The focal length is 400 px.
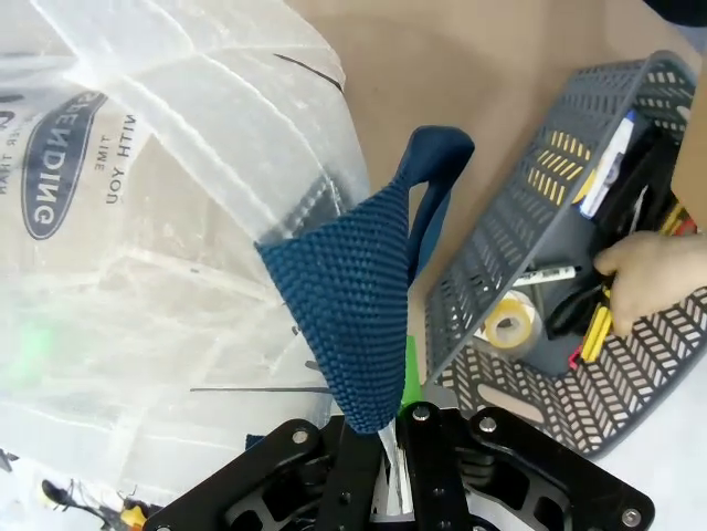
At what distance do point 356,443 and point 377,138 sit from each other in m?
0.284

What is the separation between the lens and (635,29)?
257 mm

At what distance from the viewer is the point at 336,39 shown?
290 millimetres

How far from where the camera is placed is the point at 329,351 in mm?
80

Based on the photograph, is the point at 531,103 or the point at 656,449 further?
the point at 656,449

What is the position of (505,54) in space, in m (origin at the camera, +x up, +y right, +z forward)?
(0.186, 0.129, 0.288)

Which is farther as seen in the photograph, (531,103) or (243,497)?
(531,103)

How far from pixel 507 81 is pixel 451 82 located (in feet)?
0.166

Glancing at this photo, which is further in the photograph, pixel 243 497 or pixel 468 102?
pixel 468 102

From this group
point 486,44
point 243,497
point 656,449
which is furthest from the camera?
point 656,449

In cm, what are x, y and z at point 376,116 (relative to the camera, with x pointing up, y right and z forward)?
(13.1, 1.8, 31.8)

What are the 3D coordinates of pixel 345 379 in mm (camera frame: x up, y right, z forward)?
(-23, -2, 83)

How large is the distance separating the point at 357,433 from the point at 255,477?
27mm

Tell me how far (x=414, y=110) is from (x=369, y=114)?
0.039m

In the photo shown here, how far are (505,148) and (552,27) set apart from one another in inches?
4.88

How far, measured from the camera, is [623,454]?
0.407 metres

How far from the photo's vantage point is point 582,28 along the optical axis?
26.7cm

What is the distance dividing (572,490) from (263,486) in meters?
0.070

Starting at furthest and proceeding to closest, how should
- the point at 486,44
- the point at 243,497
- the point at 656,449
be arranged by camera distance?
the point at 656,449 → the point at 486,44 → the point at 243,497

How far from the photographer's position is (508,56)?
28.8 cm

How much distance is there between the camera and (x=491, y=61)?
0.292 m

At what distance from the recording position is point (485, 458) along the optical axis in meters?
0.088

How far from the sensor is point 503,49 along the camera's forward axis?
0.286 metres
